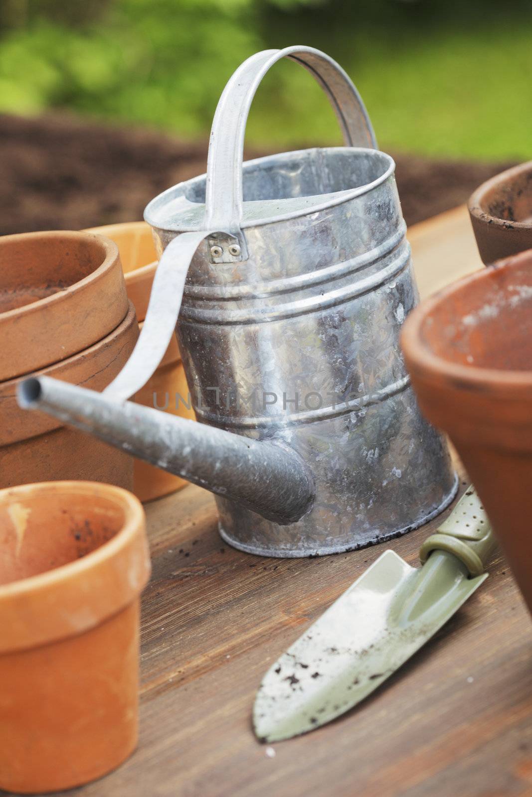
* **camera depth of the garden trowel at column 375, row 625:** 29.3 inches.
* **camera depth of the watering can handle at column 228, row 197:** 31.0 inches.
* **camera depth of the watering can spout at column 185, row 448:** 28.6 inches.
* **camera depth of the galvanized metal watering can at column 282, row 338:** 31.8 inches.
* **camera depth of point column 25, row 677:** 25.8 inches.
